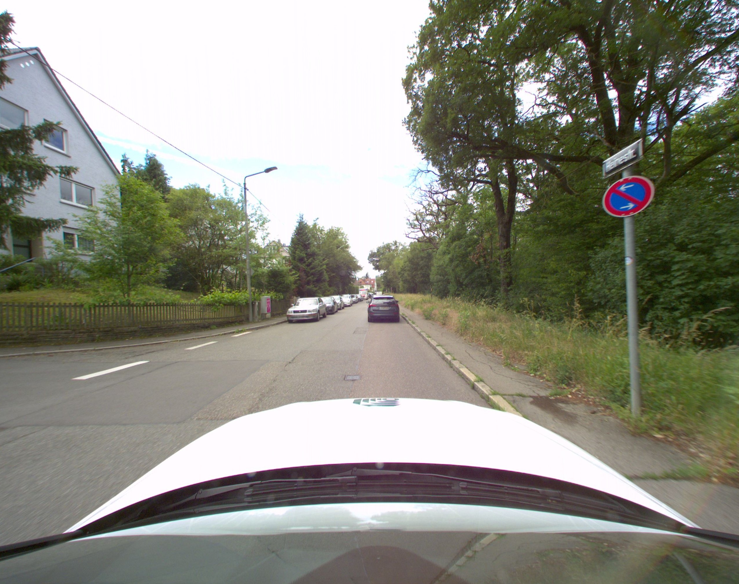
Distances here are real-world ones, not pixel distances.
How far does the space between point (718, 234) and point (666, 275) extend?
1.26 m

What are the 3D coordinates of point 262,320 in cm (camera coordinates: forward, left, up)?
(1662, 628, -163)

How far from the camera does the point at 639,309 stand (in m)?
7.52

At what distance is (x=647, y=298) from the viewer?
7751mm

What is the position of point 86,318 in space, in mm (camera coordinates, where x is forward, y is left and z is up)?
(8961, 8887, -831)

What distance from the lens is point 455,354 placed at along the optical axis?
6.44 meters

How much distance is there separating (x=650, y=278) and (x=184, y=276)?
25.2 meters

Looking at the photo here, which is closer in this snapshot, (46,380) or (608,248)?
(46,380)

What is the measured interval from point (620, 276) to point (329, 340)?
333 inches

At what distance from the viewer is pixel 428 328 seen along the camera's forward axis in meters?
11.3

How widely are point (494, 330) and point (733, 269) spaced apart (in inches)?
196

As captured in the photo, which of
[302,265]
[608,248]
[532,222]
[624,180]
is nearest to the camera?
[624,180]

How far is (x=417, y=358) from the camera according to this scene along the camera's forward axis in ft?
21.9

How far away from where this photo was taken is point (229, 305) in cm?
1366

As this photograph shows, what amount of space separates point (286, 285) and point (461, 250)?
1341 cm

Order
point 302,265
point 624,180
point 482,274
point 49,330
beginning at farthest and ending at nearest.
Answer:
point 302,265 > point 482,274 > point 49,330 > point 624,180

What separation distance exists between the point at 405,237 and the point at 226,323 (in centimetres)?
3054

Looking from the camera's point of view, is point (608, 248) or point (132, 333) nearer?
point (608, 248)

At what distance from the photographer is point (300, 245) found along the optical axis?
3111cm

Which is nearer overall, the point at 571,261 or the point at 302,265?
the point at 571,261

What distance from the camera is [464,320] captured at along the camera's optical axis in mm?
9024

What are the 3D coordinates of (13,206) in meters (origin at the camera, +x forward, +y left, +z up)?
(8.18, 10.20, 2.41)

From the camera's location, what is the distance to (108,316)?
34.9ft
